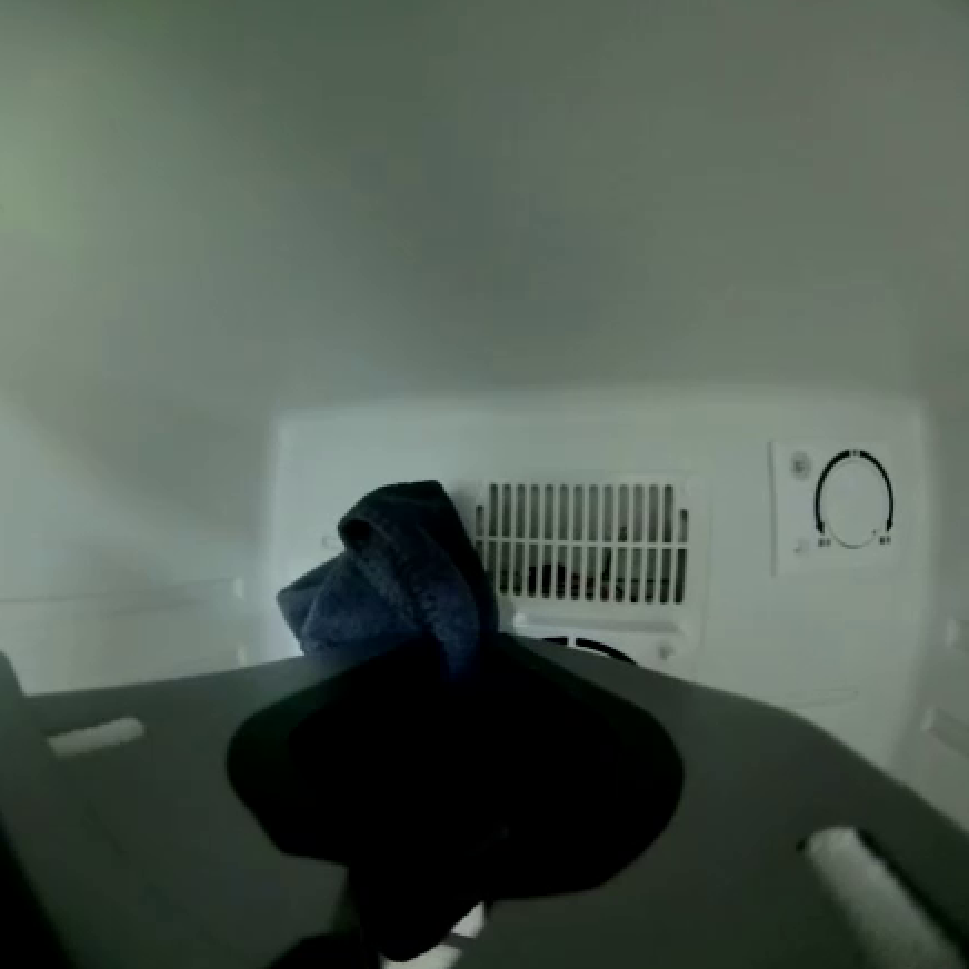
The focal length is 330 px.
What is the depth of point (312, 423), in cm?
17.5
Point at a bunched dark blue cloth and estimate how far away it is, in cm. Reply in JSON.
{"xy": [403, 565], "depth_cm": 10.2}
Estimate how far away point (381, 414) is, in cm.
16.0
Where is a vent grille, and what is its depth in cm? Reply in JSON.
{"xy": [587, 541], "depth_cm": 12.7}
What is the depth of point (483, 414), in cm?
14.4
